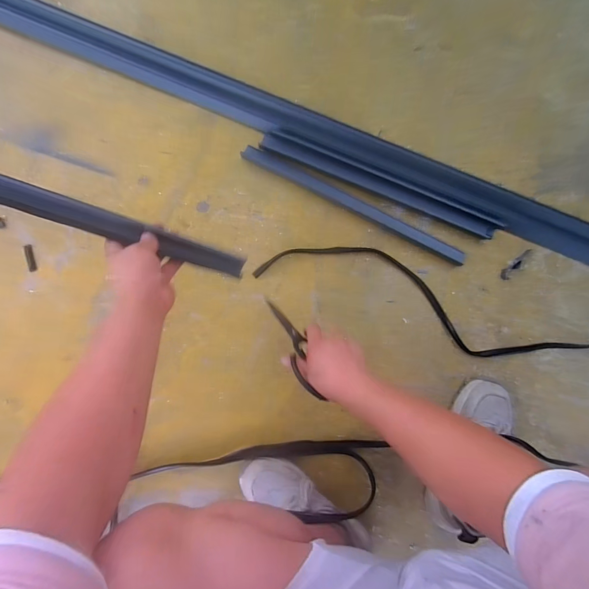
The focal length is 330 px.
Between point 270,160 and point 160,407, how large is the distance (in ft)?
1.668

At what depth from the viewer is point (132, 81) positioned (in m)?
0.631

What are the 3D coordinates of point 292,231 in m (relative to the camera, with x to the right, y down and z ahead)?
(-0.004, -0.121, 0.628)

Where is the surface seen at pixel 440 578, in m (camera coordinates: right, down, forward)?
(0.162, 0.315, 0.363)

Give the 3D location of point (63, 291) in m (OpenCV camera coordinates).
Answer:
(-0.439, -0.006, 0.620)

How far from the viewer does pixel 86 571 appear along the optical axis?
0.732 feet

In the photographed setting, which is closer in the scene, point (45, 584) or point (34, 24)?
point (45, 584)

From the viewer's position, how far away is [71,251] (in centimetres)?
61.3

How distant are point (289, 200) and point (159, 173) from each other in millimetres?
255

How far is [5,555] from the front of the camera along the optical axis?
213 millimetres

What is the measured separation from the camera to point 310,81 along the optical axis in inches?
24.88

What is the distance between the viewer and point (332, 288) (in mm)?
619

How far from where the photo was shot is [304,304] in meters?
0.620

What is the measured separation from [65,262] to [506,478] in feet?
2.401

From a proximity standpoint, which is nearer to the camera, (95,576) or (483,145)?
(95,576)

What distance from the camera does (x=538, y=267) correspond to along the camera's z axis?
0.623 meters

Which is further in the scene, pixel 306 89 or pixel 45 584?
pixel 306 89

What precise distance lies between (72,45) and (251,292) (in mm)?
570

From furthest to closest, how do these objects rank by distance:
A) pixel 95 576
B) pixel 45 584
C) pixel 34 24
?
pixel 34 24 → pixel 95 576 → pixel 45 584

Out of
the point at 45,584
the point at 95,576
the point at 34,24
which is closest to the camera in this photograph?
the point at 45,584

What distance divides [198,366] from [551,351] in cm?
67.3

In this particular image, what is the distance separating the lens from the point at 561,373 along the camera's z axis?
0.626m

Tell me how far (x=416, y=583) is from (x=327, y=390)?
226 mm
